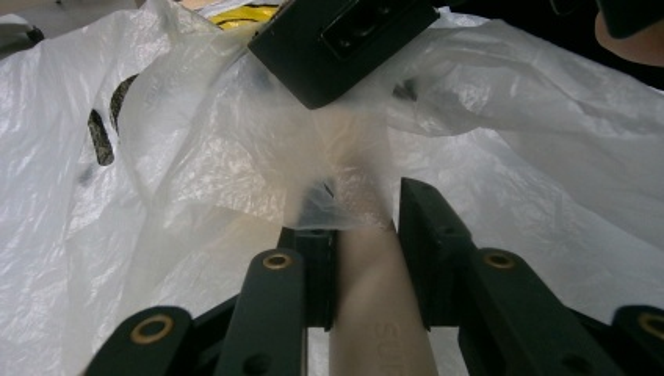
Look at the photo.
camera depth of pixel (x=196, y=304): 14.2 centimeters
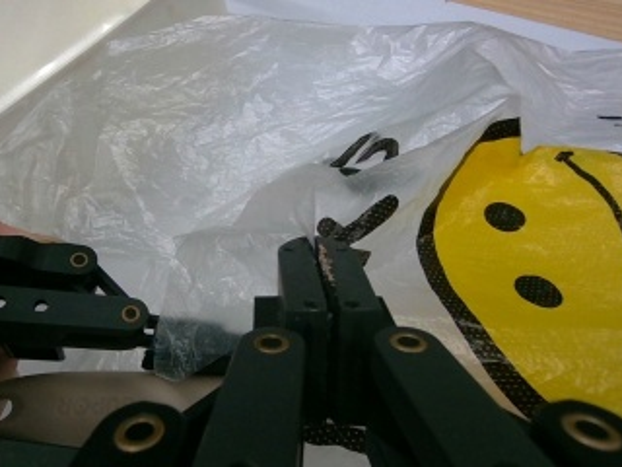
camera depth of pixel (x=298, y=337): 7.0 centimeters
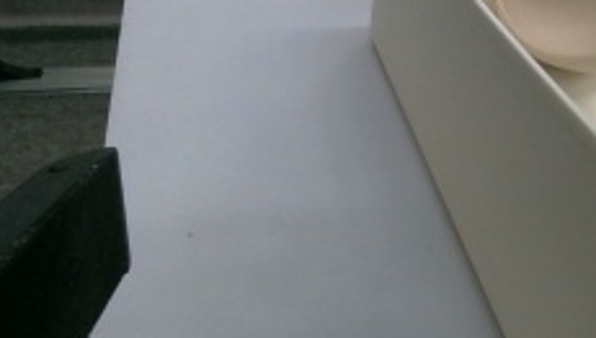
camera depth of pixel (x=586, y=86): 30.0 centimeters
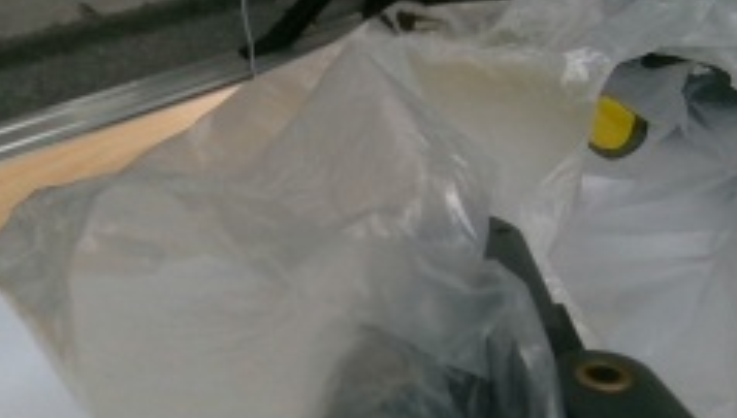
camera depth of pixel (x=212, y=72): 137.6 centimeters
